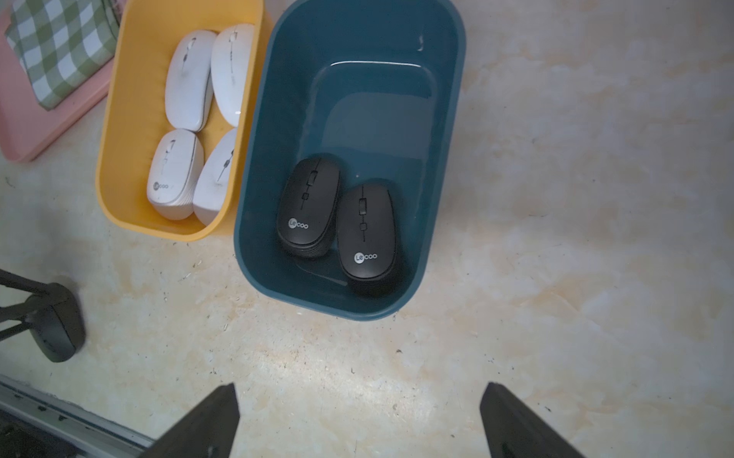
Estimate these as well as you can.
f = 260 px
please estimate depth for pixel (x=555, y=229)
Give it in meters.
Roughly 0.228 m
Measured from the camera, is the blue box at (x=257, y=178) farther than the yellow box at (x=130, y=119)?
No
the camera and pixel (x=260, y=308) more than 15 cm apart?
Yes
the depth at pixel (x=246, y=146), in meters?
Roughly 0.228 m
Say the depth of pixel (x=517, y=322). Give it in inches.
Roughly 9.0 in
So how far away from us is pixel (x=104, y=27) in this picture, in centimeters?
Roughly 32.3 cm
